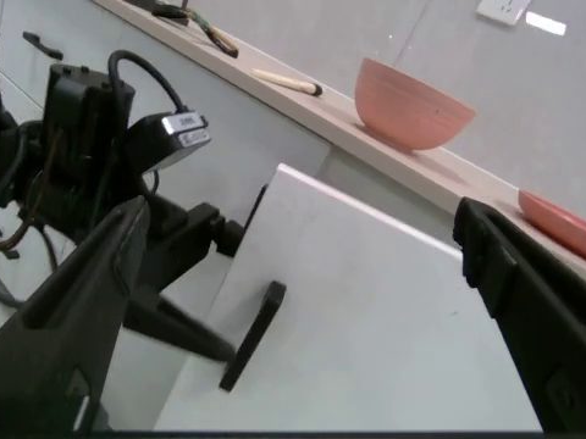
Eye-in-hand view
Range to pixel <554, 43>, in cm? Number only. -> 79.0
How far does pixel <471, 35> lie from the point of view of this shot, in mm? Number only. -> 859
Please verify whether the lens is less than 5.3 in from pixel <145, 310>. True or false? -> false
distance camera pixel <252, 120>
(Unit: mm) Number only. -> 466
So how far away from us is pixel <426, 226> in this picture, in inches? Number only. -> 14.9
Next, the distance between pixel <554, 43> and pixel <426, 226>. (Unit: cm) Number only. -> 66.0
